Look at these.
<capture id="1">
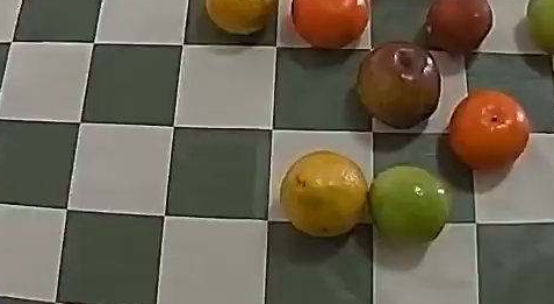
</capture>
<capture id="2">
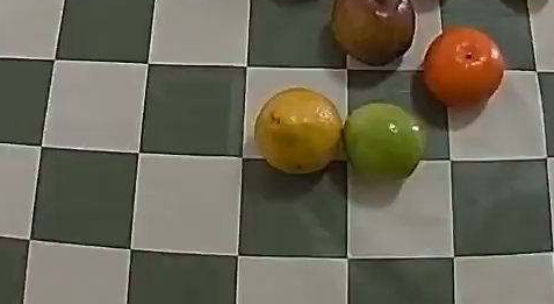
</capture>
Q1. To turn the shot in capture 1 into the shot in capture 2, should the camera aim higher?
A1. no

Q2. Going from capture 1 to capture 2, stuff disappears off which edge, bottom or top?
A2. top

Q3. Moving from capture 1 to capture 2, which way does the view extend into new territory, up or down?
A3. down

